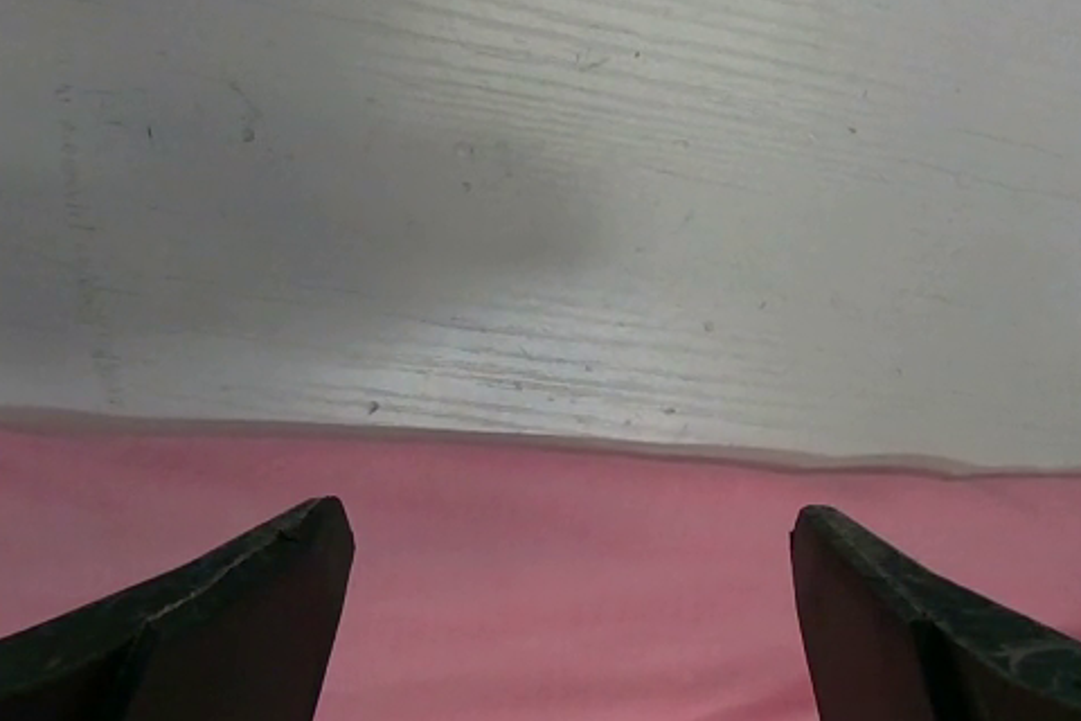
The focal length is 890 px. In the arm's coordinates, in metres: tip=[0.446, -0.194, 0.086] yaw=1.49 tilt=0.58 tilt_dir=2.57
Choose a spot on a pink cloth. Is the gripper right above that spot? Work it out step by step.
Pink cloth: pixel (566, 686)
Going straight down, the gripper lands at: (495, 395)
Gap right in the image ≈ 0.016 m
Gap up in the image ≈ -0.089 m
Image right, in the arm's axes = (cos(yaw), sin(yaw)) = (cos(1.49), sin(1.49)) = (0.081, 0.997)
Image up, in the arm's axes = (-sin(yaw), cos(yaw)) = (-0.997, 0.081)
Move = gap right × image right + gap up × image up = 0.016 × (0.081, 0.997) + (-0.089) × (-0.997, 0.081) = (0.090, 0.009) m
New position = tip + move = (0.446, -0.194) + (0.090, 0.009) = (0.536, -0.185) m
Length of the move = √(0.090² + 0.009²) = 0.090 m
Lined up (within 0.02 m)? 0.090 ≥ 0.02, so no
